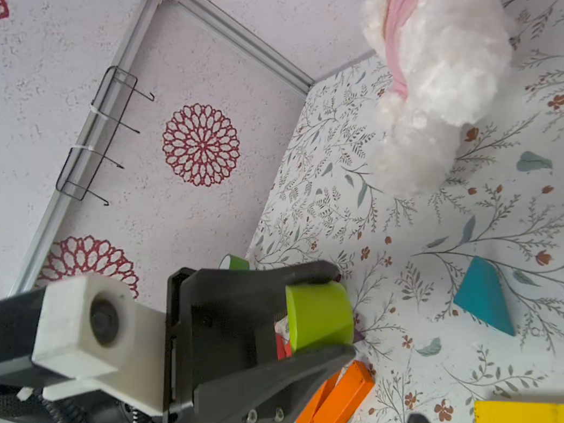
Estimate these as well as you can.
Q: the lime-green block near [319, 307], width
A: Around 3.1 centimeters.
